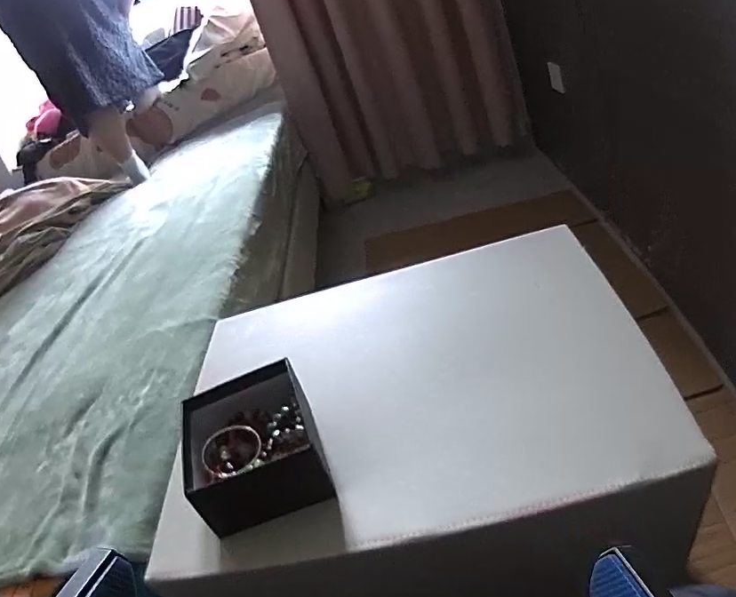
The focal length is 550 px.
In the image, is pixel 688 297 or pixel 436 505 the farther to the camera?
pixel 688 297

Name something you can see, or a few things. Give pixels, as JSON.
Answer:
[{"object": "box", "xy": [257, 449]}]

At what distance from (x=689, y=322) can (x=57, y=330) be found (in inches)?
48.46

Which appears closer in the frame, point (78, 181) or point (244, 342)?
point (244, 342)

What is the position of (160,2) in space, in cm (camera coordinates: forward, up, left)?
(239.3, 157.4, 102.9)

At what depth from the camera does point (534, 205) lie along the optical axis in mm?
1623

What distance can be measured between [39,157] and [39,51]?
0.794 metres

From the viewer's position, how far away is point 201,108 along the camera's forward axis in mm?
1933

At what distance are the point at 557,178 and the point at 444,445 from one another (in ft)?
5.065

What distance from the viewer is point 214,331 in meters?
0.664

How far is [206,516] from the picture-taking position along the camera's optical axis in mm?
375

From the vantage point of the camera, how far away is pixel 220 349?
0.623 meters

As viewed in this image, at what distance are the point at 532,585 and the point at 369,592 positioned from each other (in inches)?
5.13

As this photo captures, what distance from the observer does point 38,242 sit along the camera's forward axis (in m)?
1.358

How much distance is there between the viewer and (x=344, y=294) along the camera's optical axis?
63.6cm

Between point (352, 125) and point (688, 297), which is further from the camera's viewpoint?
point (352, 125)

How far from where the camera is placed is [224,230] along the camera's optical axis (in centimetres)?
97.1

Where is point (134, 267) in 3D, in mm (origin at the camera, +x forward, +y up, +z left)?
(978, 70, 439)
